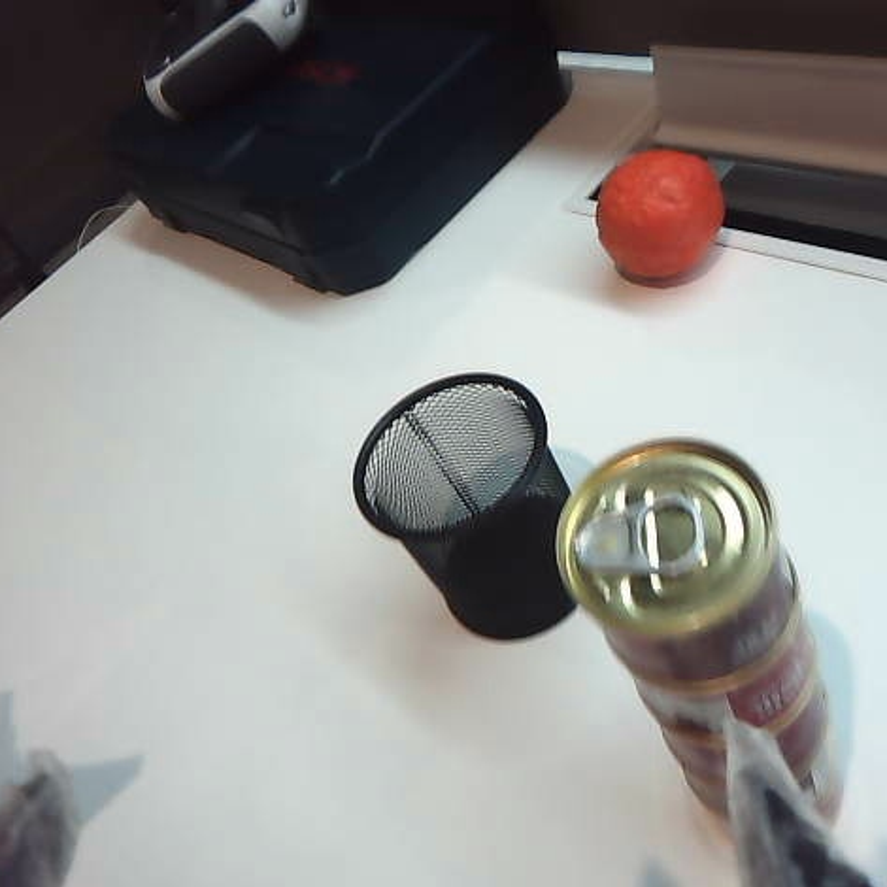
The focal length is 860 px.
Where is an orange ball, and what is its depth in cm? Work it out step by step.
Location: (661, 216)
Endpoints: (595, 217), (725, 217)
Size in the image = 725 - 595 = 130 px
Actual size ≈ 7.5 cm
Distance from the camera = focal length × actual size / size in the image = 860 × 7.5 / 130 = 49.6 cm
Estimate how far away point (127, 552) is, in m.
0.571
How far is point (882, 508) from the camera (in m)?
0.388
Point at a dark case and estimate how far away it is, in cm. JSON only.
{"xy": [334, 134], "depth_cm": 62.6}
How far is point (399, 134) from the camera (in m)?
0.606
